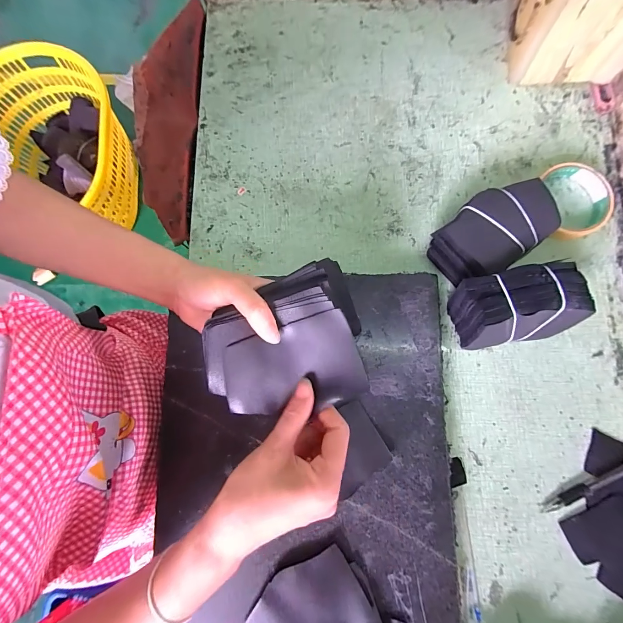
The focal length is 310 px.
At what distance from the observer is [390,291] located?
0.346 metres

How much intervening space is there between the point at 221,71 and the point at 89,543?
0.543 metres

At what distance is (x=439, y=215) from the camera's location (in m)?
0.385

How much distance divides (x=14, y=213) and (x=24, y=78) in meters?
1.298

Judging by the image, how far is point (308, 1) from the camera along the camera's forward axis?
44.2 centimetres

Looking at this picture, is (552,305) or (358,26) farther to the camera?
(358,26)

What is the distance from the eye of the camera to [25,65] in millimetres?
1040

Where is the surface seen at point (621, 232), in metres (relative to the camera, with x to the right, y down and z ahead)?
(0.375, -0.096, 0.380)

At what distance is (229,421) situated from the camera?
0.329 meters

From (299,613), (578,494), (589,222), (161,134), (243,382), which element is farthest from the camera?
(161,134)

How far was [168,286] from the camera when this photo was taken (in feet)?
0.904

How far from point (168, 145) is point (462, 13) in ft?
1.453

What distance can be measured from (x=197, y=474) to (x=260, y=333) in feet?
0.607

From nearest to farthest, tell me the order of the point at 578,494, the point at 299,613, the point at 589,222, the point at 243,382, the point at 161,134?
the point at 243,382
the point at 299,613
the point at 578,494
the point at 589,222
the point at 161,134

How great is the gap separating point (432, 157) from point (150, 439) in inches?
18.53

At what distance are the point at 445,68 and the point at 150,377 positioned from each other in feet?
1.790

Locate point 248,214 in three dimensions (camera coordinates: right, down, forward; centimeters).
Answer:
(-7.9, -12.1, 39.0)

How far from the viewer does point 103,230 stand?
28.1 centimetres

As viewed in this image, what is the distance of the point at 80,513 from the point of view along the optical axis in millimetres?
246

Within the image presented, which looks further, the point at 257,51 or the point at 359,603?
the point at 257,51

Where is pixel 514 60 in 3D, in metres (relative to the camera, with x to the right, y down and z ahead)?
(0.255, -0.315, 0.394)

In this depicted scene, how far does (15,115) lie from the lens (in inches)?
45.26

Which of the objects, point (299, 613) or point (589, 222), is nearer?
point (299, 613)
